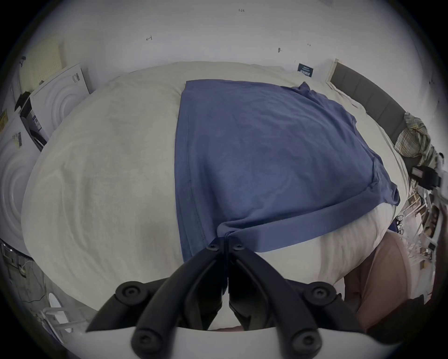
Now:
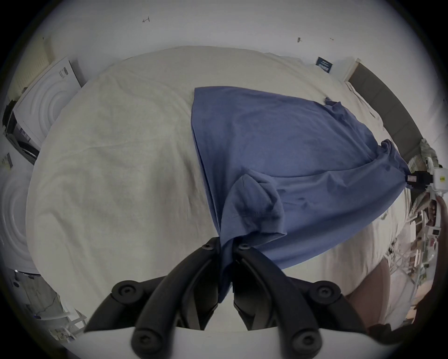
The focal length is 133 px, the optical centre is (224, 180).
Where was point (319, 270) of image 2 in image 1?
[311, 198]
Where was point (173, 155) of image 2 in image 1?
[168, 112]
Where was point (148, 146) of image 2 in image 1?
[149, 110]
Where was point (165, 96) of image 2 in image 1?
[164, 86]
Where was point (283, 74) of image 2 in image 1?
[261, 74]
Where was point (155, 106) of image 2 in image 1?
[157, 91]
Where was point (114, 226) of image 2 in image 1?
[110, 157]
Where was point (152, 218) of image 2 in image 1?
[144, 145]
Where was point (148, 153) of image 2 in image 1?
[149, 113]
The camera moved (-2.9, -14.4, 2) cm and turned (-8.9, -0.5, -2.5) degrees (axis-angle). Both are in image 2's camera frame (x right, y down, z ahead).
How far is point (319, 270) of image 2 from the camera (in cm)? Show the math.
Match in image 1: (311, 198)
Lens distortion: too large to triangulate
Estimated depth ≈ 14.9 cm
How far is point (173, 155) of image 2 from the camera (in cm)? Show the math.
Match in image 1: (168, 112)
Lens distortion: too large to triangulate
Estimated depth ≈ 19.5 cm
